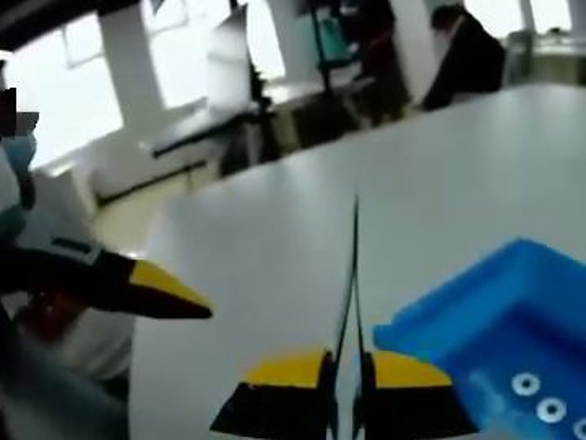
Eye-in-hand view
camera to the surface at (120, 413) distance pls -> 8.4 inches.
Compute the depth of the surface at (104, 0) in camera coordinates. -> 116.2 inches.
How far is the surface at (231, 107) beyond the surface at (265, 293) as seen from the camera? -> 19.6 inches.
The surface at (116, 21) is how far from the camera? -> 121.9 inches.
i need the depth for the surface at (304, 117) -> 101.2 inches.
